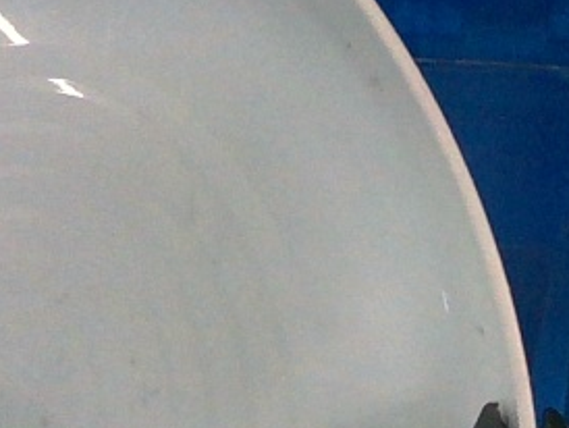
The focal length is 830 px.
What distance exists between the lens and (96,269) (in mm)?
132

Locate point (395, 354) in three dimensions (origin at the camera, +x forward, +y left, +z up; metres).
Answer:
(0.100, -0.013, -0.017)

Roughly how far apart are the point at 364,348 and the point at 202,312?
0.03m

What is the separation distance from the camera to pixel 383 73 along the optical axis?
0.298 ft

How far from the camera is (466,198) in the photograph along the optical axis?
0.08 metres

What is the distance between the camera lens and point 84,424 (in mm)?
134

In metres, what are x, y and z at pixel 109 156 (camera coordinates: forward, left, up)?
(0.130, 0.025, 0.008)

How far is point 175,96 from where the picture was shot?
123 millimetres

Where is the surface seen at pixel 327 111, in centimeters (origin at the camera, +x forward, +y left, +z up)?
(10.4, -0.5, 1.3)

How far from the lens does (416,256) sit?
0.10m

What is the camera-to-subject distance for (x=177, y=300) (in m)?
0.12

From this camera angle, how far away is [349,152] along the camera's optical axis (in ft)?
0.33

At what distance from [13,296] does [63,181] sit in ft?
0.07

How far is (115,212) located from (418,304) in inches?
2.10

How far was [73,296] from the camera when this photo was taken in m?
0.13
